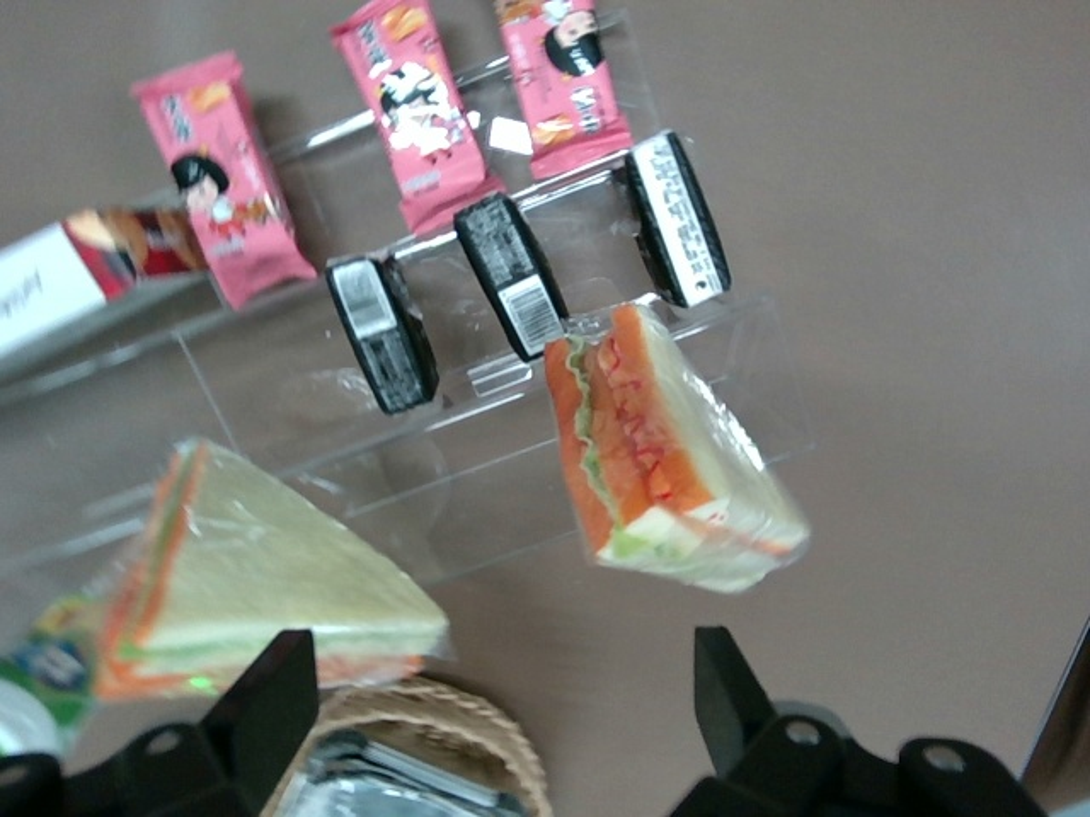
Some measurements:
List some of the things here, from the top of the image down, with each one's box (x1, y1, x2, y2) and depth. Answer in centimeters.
- pink snack packet: [330, 0, 502, 233]; 33.7 cm
- pink snack packet: [496, 0, 634, 179]; 34.1 cm
- clear acrylic display stand: [0, 10, 659, 402]; 41.6 cm
- clear acrylic display stand: [0, 14, 811, 645]; 46.4 cm
- pink snack packet: [131, 53, 317, 308]; 34.4 cm
- red and white box: [0, 208, 206, 356]; 31.7 cm
- wrapped triangle sandwich: [545, 303, 809, 592]; 20.1 cm
- wrapped triangle sandwich: [95, 441, 448, 698]; 23.8 cm
- woven basket: [262, 677, 552, 817]; 43.6 cm

